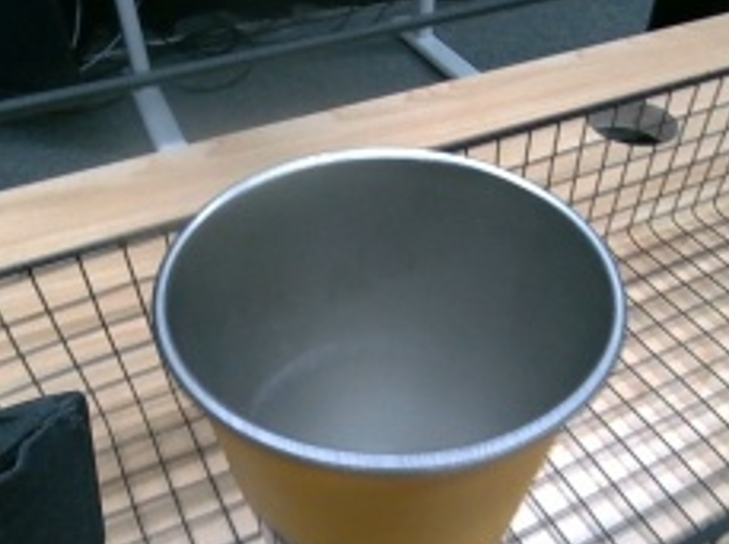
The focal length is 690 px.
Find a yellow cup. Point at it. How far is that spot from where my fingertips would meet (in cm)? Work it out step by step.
Where the fingertips would meet: at (428, 388), depth ≈ 11.2 cm
Yellow cup: at (393, 291), depth ≈ 17.3 cm
Forward = object depth - fingertip depth = 17.3 - 11.2 = 6.1 cm
Right of the fingertips ≈ -0.3 cm
Down from the fingertips ≈ -2.3 cm
Straight-line distance = √(forward² + right² + down²) = √(6.1² + (-0.3)² + (-2.3)²) = 6.5 cm
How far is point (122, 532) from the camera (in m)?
0.218
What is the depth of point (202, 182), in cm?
34.4
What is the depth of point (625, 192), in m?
0.337
